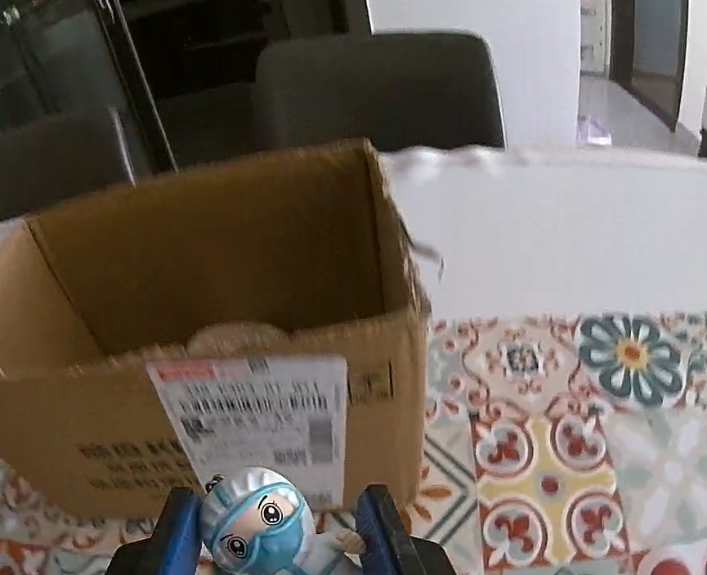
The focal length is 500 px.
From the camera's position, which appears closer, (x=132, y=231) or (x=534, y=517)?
(x=534, y=517)

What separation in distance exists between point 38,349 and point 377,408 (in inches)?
9.09

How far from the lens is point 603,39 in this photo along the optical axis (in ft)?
9.792

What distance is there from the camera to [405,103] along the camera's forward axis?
73.3 cm

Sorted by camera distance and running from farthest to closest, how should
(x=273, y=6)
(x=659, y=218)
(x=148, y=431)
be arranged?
(x=273, y=6) → (x=659, y=218) → (x=148, y=431)

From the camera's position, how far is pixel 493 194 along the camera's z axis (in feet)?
1.731

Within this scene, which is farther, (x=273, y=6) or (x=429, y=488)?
(x=273, y=6)

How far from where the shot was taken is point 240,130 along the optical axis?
8.713 feet

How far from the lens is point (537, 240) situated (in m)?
0.460

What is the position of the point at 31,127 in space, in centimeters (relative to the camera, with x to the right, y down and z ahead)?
(-50.4, -28.5, 67.1)

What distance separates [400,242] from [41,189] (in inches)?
28.33

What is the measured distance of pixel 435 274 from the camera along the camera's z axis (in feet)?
1.414

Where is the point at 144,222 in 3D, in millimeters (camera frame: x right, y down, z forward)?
(-131, -45, 300)

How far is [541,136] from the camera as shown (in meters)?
1.459

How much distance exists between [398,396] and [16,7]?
5.874 feet

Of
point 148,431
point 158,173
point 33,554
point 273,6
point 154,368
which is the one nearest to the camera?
point 154,368

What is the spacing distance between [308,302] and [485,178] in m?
0.302

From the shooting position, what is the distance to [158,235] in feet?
1.011

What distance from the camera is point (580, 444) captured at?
0.961 feet

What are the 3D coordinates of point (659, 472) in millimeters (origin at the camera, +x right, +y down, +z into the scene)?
(204, 108, 269)

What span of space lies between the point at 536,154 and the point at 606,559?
1.590ft

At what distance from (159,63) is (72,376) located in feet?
11.440

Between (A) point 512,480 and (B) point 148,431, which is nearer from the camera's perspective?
(B) point 148,431
